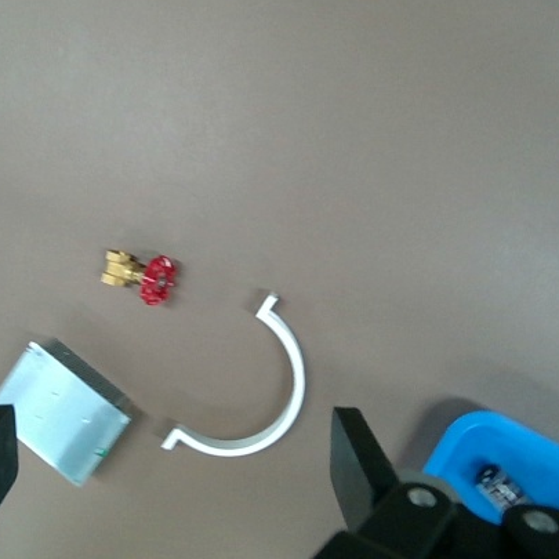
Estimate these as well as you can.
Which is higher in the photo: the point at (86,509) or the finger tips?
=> the finger tips
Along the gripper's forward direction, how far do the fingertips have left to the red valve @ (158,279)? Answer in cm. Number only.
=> 36.8
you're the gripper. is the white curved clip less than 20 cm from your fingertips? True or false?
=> false
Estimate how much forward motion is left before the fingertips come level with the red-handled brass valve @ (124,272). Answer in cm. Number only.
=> 39.0
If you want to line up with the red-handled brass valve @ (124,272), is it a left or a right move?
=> left
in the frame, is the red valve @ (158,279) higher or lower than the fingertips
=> higher
